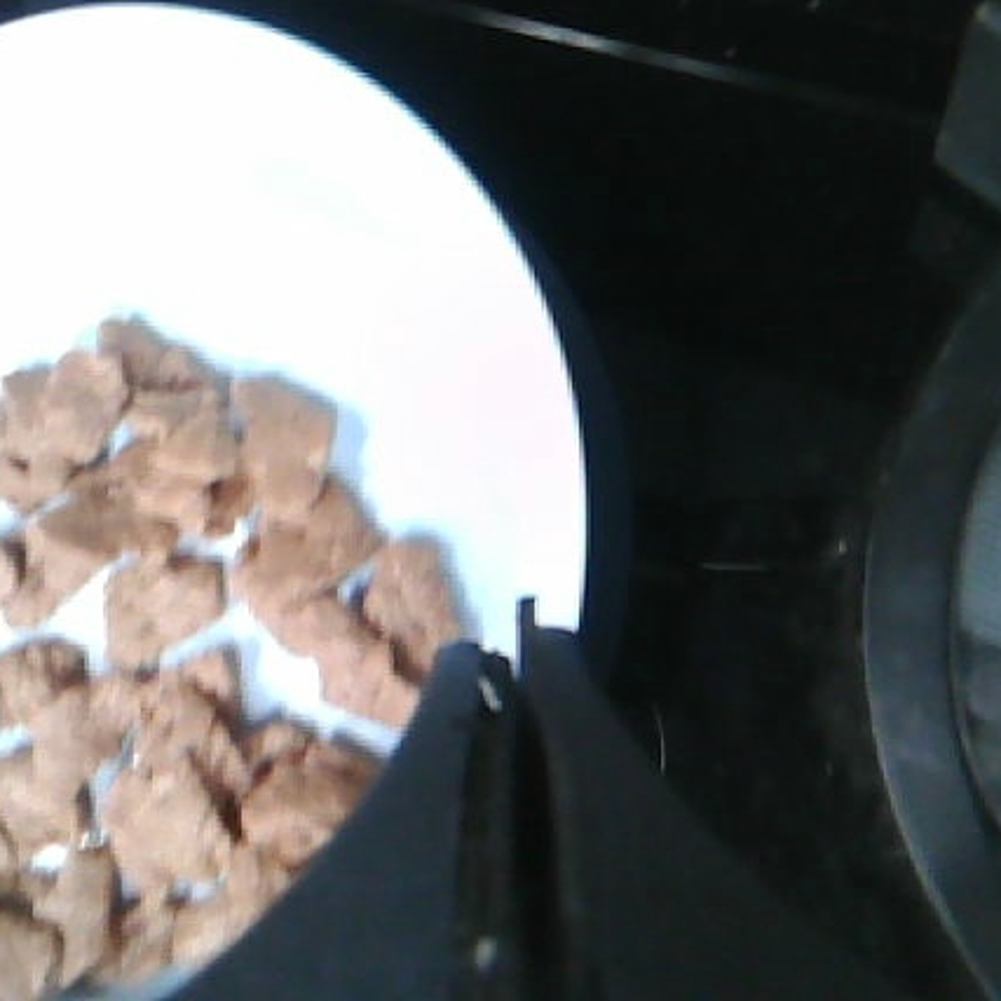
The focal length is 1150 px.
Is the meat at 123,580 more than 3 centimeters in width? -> No.
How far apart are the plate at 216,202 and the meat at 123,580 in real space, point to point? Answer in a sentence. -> I get 7.1 centimeters.
